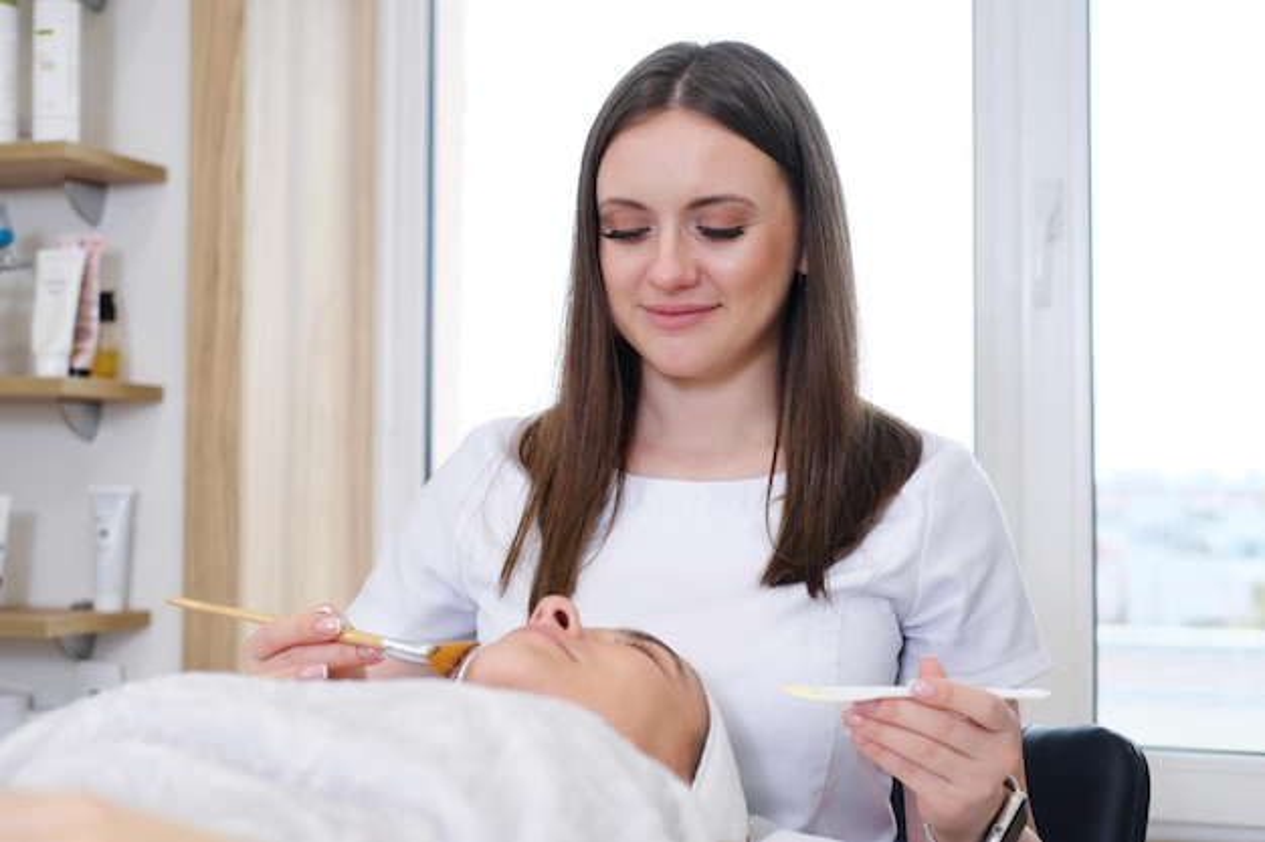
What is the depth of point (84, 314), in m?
2.174
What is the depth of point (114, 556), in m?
2.205
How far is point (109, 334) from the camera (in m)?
2.211
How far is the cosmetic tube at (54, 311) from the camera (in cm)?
214.8
